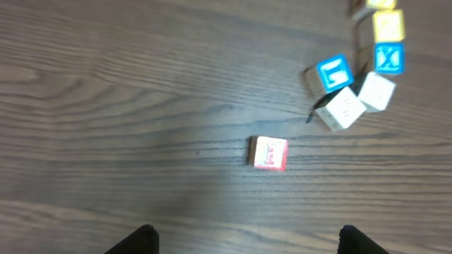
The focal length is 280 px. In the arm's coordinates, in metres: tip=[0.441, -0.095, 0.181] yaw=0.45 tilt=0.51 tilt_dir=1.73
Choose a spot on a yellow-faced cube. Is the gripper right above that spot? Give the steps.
Yellow-faced cube: at (368, 6)
Spot straight below the gripper: (214, 181)
Gap right in the picture: about 0.145 m
Gap up in the picture: about 0.173 m
Picture right, in the arm's axes = (cos(yaw), sin(yaw)) = (cos(0.45), sin(0.45)) = (0.900, 0.435)
Picture up, in the arm's axes = (-sin(yaw), cos(yaw)) = (-0.435, 0.900)
Move = gap right * picture right + gap up * picture up = 0.145 * (0.900, 0.435) + 0.173 * (-0.435, 0.900) = (0.055, 0.219) m
Target = tip + move = (0.441, -0.095) + (0.055, 0.219) = (0.496, 0.124) m
Distance to move = sqrt(0.055^2 + 0.219^2) = 0.226 m
Lined up (within 0.02 m)? 0.226 >= 0.02, so no
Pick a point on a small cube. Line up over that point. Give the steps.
Small cube: at (268, 147)
Spot straight below the gripper: (214, 181)
Gap right in the picture: about 0.048 m
Gap up in the picture: about 0.035 m
Picture right, in the arm's axes = (cos(yaw), sin(yaw)) = (cos(0.45), sin(0.45)) = (0.900, 0.435)
Picture up, in the arm's axes = (-sin(yaw), cos(yaw)) = (-0.435, 0.900)
Move = gap right * picture right + gap up * picture up = 0.048 * (0.900, 0.435) + 0.035 * (-0.435, 0.900) = (0.028, 0.052) m
Target = tip + move = (0.441, -0.095) + (0.028, 0.052) = (0.469, -0.043) m
Distance to move = sqrt(0.028^2 + 0.052^2) = 0.059 m
Lined up before moving (within 0.02 m)? 0.059 >= 0.02, so no
